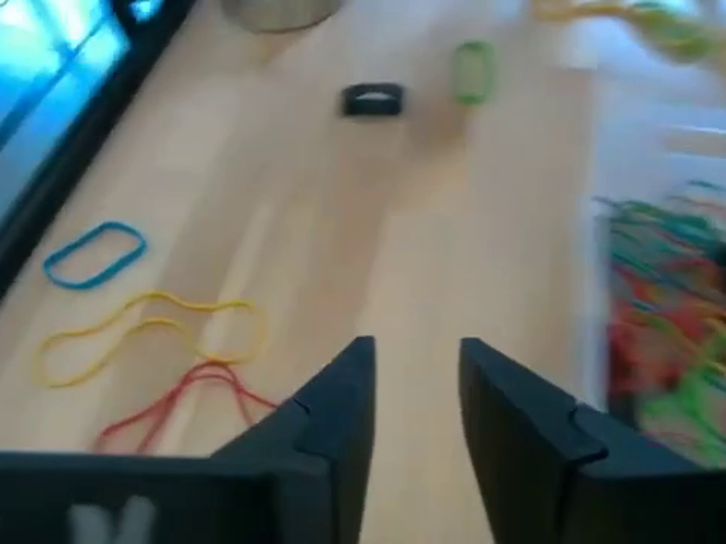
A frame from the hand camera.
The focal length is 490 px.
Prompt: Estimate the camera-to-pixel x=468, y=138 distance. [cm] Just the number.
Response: 37.4

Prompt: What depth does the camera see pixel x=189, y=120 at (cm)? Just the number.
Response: 40.6

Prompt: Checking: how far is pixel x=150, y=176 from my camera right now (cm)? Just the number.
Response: 37.5

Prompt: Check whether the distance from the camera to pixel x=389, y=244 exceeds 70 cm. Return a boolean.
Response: false

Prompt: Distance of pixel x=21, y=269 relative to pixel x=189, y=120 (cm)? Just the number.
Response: 17.1

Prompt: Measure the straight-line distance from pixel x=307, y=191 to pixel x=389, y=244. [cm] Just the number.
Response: 7.6

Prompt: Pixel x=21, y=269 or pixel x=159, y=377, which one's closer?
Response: pixel x=159, y=377

